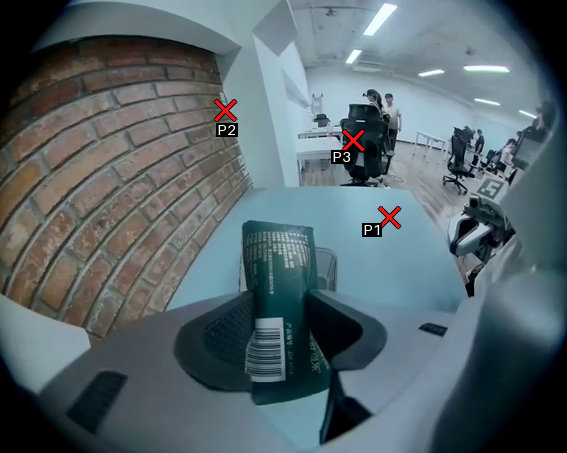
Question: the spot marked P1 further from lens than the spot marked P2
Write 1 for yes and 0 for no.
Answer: 0

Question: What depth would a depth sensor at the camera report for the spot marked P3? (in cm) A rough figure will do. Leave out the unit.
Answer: 124

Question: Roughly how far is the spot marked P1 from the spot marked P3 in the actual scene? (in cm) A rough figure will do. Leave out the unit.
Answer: 136

